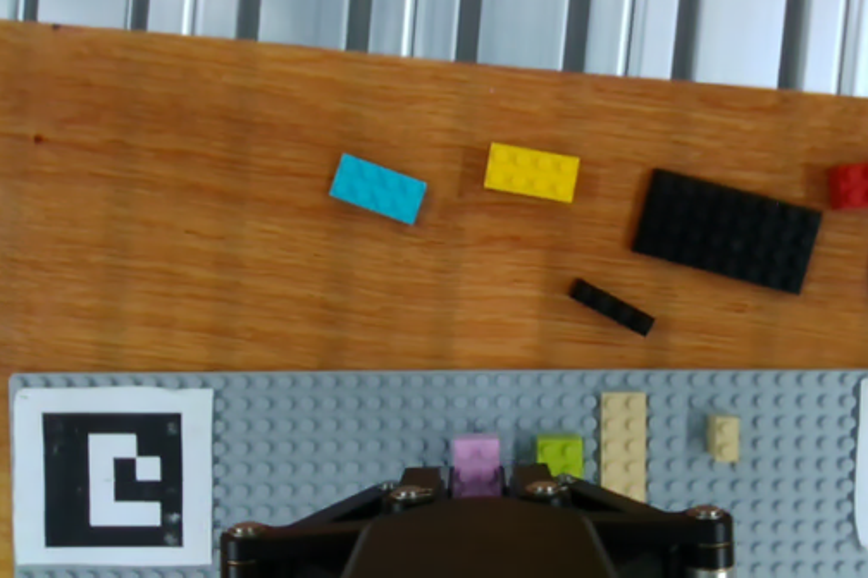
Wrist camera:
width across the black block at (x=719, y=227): 1.2 inches.
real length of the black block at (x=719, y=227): 2.5 inches.
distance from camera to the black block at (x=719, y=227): 11.2 inches.
